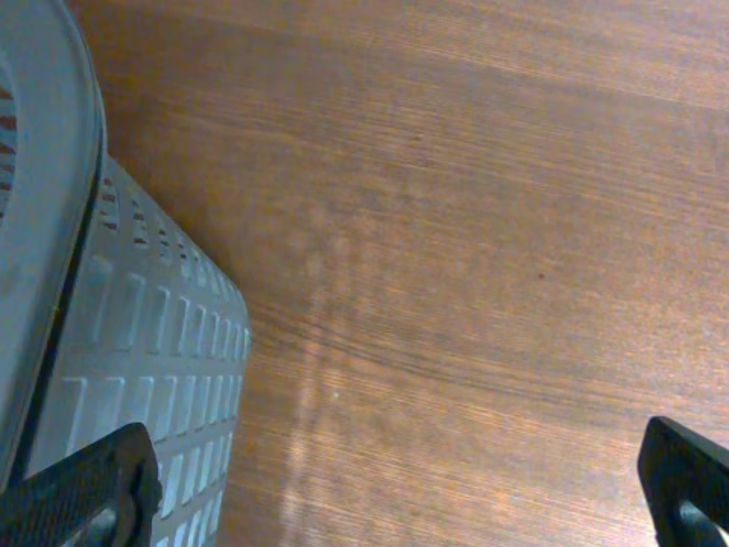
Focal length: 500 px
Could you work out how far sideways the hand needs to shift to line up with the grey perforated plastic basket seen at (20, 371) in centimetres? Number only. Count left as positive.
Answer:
8.7
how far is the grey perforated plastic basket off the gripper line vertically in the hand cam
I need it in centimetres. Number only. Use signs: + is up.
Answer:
0.2
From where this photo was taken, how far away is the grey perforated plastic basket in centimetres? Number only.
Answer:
11.3
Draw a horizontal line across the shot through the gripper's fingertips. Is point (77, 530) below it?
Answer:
yes
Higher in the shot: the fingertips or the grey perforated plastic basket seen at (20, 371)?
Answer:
the grey perforated plastic basket seen at (20, 371)
